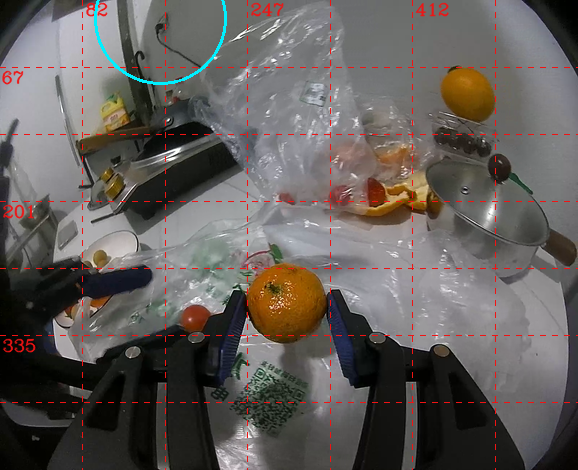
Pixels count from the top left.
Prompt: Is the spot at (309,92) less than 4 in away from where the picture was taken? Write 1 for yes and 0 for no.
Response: 0

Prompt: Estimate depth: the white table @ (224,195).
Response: about 14.3 in

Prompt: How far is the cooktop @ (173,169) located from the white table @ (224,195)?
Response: about 4.0 in

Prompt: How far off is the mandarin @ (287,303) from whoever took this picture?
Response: about 4.0 in

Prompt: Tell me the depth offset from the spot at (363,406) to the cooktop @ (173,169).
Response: about 8.7 in

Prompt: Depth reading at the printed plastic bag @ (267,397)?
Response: about 4.9 in

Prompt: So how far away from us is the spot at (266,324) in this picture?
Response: about 4.1 in

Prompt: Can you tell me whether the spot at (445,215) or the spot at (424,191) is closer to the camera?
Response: the spot at (445,215)

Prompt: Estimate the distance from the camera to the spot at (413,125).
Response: about 10.9 in

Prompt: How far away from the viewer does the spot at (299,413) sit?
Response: about 4.5 in

